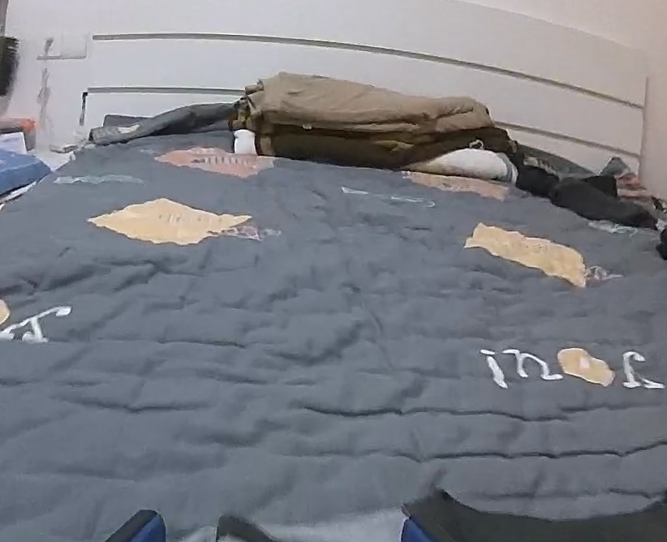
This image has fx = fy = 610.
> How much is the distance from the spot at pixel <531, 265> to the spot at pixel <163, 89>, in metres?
Approx. 1.268 metres.
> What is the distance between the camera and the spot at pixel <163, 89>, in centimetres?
Approx. 170.8 centimetres.
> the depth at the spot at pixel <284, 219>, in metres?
Approx. 0.924 metres.
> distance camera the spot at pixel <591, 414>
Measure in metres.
Approx. 0.460 metres.
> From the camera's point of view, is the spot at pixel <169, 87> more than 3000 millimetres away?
No.
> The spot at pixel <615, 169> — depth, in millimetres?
Approx. 1804 millimetres.
